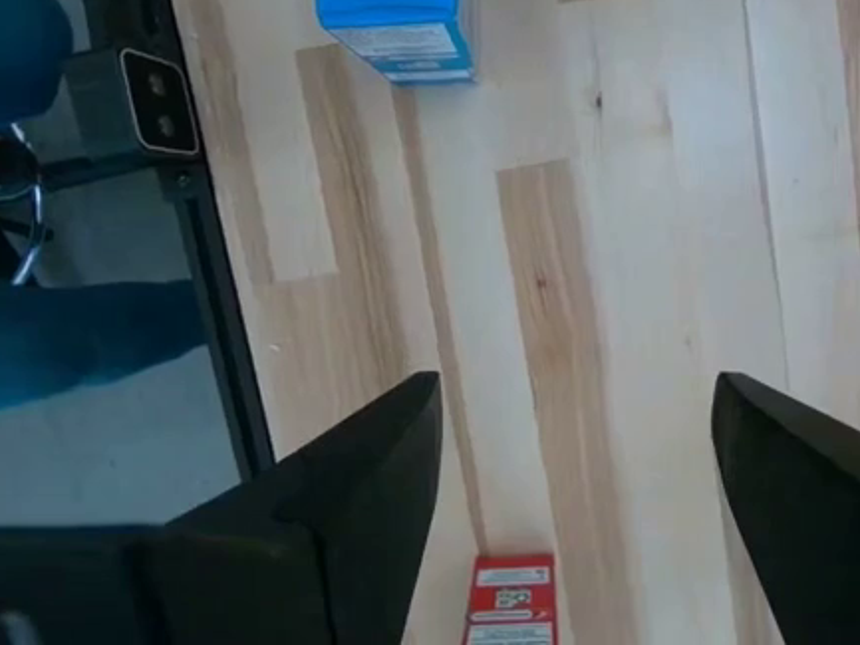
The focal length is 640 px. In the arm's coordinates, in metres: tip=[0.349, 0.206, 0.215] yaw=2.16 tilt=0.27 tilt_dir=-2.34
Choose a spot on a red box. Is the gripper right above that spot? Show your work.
Red box: pixel (511, 602)
Spot straight below the gripper: (569, 288)
Offset right in the image ≈ -0.027 m
Offset up in the image ≈ -0.148 m
Image right, in the arm's axes = (cos(yaw), sin(yaw)) = (cos(2.16), sin(2.16)) = (-0.556, 0.831)
Image up, in the arm's axes = (-sin(yaw), cos(yaw)) = (-0.831, -0.556)
Move = offset right × image right + offset up × image up = -0.027 × (-0.556, 0.831) + (-0.148) × (-0.831, -0.556) = (0.138, 0.060) m
New position = tip + move = (0.349, 0.206) + (0.138, 0.060) = (0.487, 0.266) m
Distance to move = √(0.138² + 0.060²) = 0.150 m
Lined up (within 0.02 m)? 0.150 ≥ 0.02, so no
